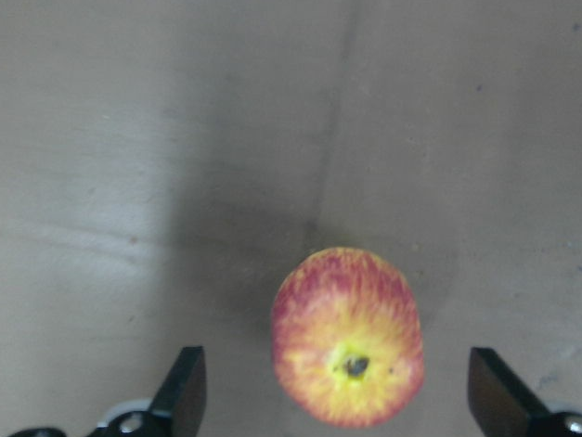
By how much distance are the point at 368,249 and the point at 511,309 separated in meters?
0.080

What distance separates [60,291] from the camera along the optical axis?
22.9 centimetres

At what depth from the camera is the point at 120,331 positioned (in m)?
0.230

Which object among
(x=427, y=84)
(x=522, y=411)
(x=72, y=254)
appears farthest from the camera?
(x=72, y=254)

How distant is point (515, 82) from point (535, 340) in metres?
0.130

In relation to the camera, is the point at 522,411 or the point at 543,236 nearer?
the point at 522,411

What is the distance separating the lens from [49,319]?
0.231m

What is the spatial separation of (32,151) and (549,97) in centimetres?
25.5

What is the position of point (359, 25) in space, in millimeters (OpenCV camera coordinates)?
(32, -90, 200)

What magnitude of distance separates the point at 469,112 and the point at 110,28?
0.177 meters

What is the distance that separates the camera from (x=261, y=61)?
205 mm

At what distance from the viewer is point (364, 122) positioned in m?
0.207

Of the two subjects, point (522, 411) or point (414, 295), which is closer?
point (522, 411)

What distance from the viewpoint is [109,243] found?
0.223 meters

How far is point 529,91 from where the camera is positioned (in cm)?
20.2

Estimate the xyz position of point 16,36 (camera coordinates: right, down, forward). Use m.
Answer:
(-0.135, -0.089, 0.210)

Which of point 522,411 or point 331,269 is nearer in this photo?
point 522,411

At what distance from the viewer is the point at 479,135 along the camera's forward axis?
0.674 ft

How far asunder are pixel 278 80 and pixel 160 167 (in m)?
0.073

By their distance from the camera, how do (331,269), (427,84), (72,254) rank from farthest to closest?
1. (72,254)
2. (427,84)
3. (331,269)

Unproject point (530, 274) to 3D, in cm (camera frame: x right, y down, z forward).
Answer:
(12.0, 2.8, 21.4)

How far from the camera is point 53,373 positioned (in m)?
0.236

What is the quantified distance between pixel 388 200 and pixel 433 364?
89 millimetres
